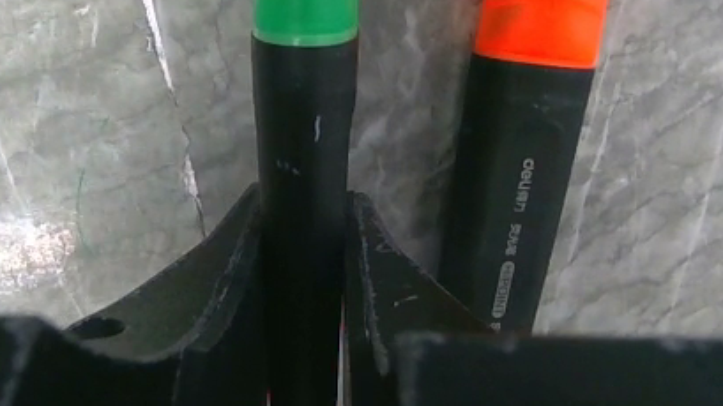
<question>Is the orange cap at pixel (543,13) sitting left or right of the fingertips?</question>
<answer>Right</answer>
<question>How far do I need to slide sideways to line up with the black marker at pixel (531,69) in inches?</question>
<answer>1.7 inches to the right</answer>
<question>Please find the distance between the green cap at pixel (306,4) and the gripper's fingertips. Answer in inches.</question>
<answer>2.3 inches</answer>
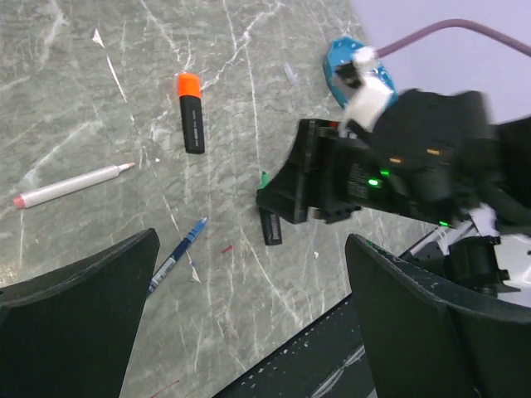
<question>Is the green-tip marker at pixel (270,221) sitting left or right of the fingertips?</question>
<answer>Right</answer>
<question>How far do I need to slide sideways to line up with the stubby black highlighter at pixel (188,86) in inches?</question>
<answer>3.7 inches to the left</answer>
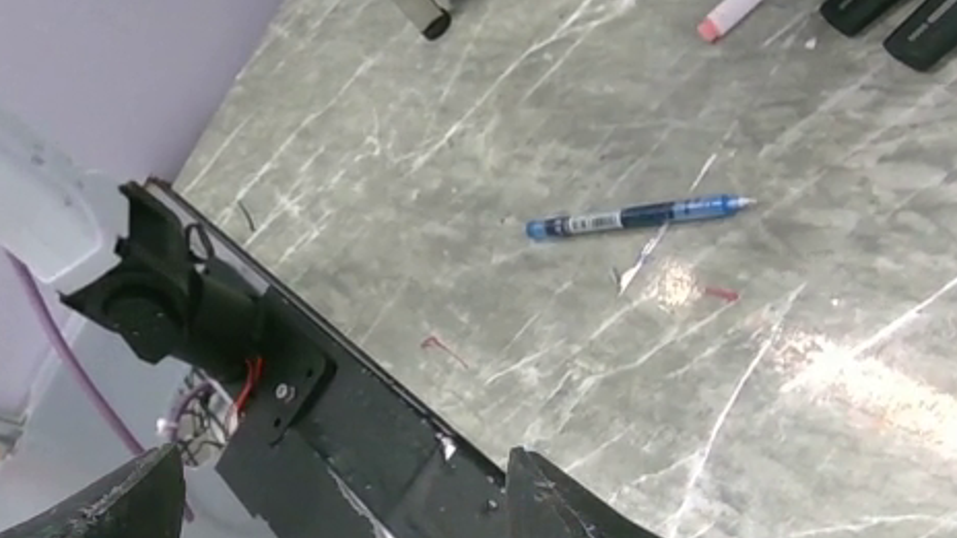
<question>Is the blue ballpoint sitting left or right of the fingertips?</question>
<answer>Right</answer>
